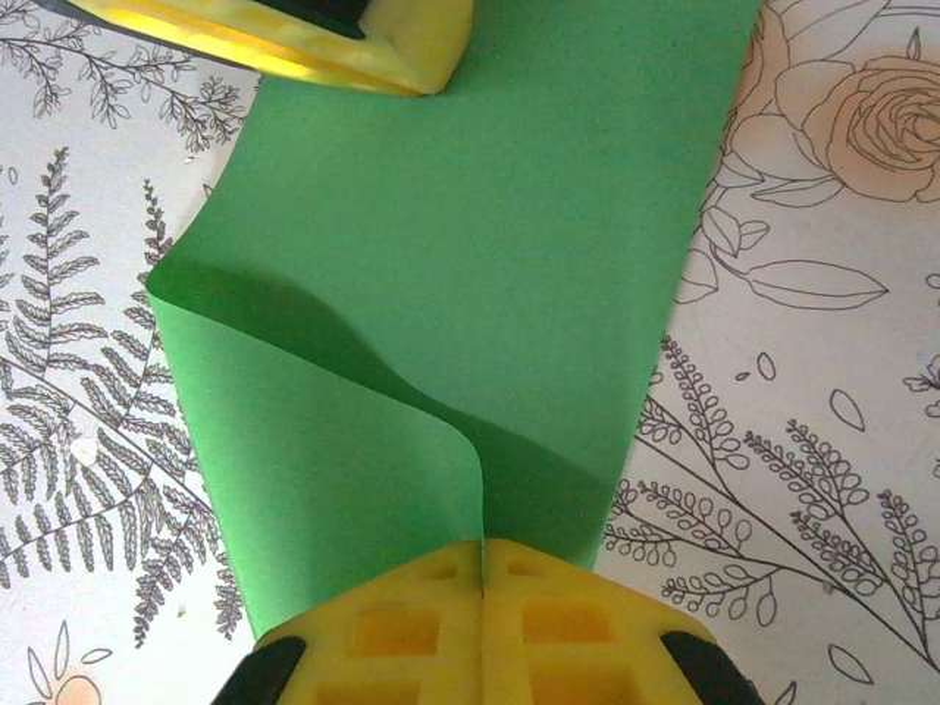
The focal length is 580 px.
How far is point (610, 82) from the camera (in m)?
0.11
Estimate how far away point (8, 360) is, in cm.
13.0
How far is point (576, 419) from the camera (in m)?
0.10
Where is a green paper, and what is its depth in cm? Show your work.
Location: (413, 297)
Edges: (169, 357), (683, 252)
Apparent size = √((683 − 169)² + (357 − 252)²) = 525 px
True size ≈ 10.3 cm
Distance from the camera = focal length × true size / apparent size = 580 × 10.3 / 525 = 11.4 cm
